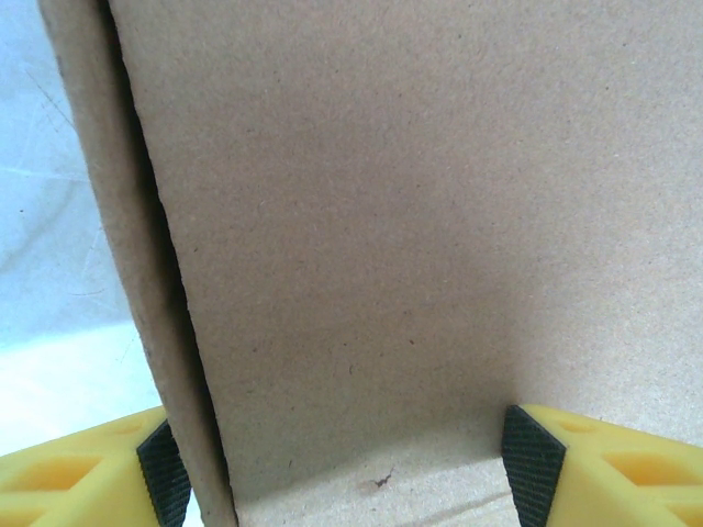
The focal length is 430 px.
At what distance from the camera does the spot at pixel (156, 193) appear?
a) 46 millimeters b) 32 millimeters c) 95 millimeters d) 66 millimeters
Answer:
d)
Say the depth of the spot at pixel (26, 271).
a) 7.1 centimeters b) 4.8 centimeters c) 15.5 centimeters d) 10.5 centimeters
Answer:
d)
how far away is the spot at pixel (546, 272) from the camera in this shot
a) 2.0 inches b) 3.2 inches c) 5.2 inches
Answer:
b)
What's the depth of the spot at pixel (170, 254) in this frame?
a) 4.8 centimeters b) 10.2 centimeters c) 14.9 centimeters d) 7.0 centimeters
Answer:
d)
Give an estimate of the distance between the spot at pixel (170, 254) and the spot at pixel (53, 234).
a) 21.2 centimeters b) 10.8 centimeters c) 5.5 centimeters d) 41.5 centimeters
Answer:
c)
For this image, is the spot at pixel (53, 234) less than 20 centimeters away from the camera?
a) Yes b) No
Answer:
a)
